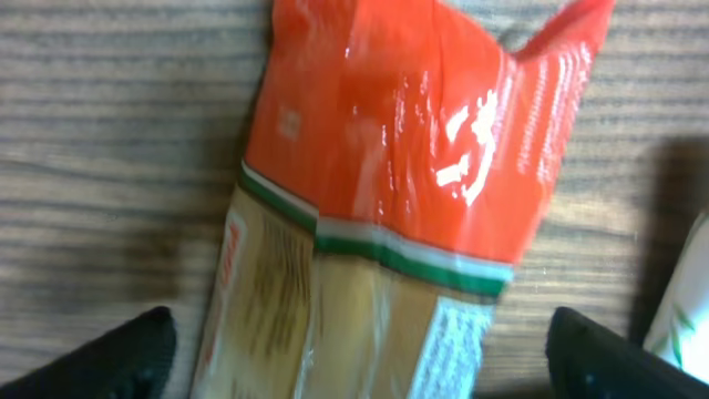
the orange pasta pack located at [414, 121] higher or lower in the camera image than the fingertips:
higher
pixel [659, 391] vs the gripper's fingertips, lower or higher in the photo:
lower
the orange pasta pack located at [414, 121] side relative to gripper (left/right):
right
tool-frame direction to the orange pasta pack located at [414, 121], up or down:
up
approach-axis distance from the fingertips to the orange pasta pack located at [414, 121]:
0.006 meters
